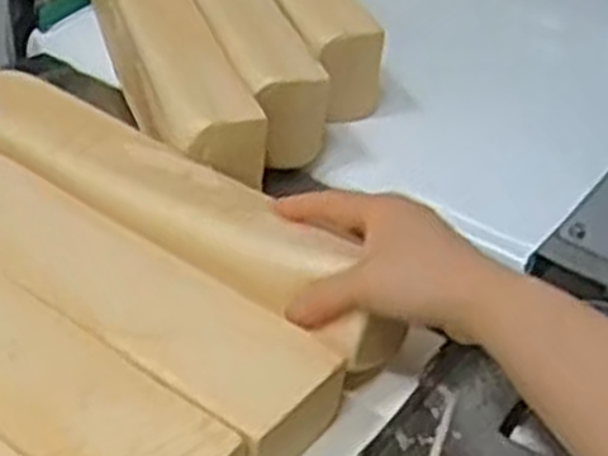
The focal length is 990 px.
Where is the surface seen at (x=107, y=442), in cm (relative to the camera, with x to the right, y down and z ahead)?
(-9.3, 10.1, 45.5)

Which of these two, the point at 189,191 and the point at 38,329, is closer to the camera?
the point at 38,329

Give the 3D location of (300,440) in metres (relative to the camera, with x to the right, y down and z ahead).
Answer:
(-0.002, 0.110, 0.508)

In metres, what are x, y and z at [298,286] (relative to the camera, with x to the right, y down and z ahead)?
(-0.003, 0.032, 0.541)

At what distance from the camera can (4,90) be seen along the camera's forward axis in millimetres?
679

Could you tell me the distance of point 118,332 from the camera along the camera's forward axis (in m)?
0.514

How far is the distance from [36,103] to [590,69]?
639mm

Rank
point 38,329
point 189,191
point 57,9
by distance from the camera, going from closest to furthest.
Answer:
point 38,329, point 189,191, point 57,9

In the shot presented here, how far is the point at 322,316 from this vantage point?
1.742ft

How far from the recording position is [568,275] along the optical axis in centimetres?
61.9

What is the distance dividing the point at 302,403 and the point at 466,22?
0.722 metres

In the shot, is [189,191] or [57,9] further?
[57,9]

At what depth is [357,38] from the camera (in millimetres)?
743

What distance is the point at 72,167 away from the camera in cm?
61.8

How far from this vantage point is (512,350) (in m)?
0.469

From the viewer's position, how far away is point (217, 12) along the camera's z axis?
0.752m

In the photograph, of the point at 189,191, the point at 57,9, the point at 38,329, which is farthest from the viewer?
the point at 57,9

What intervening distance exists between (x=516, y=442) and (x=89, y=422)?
0.229 metres

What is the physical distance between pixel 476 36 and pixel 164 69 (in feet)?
1.750

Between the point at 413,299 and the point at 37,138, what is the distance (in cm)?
28.3

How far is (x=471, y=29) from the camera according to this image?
112.7 centimetres
